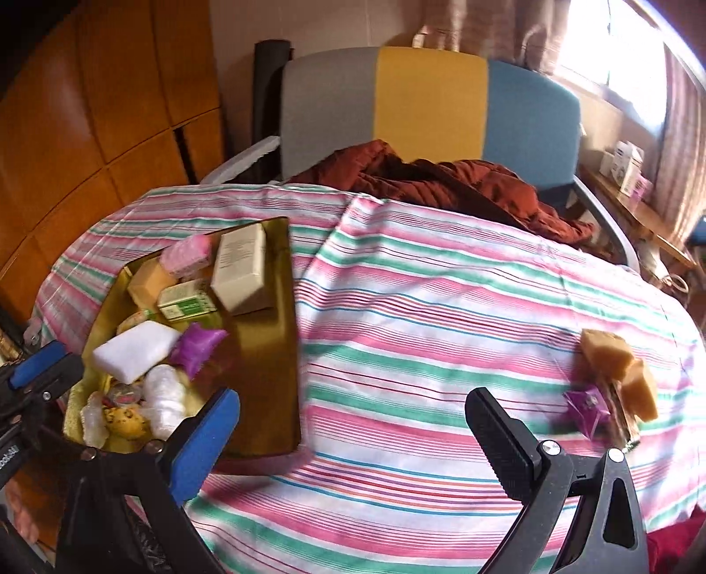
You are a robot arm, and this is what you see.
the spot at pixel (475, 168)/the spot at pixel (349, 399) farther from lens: the spot at pixel (475, 168)
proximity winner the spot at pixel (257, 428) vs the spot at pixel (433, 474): the spot at pixel (433, 474)
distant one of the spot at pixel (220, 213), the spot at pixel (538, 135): the spot at pixel (538, 135)
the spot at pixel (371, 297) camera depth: 30.3 centimetres
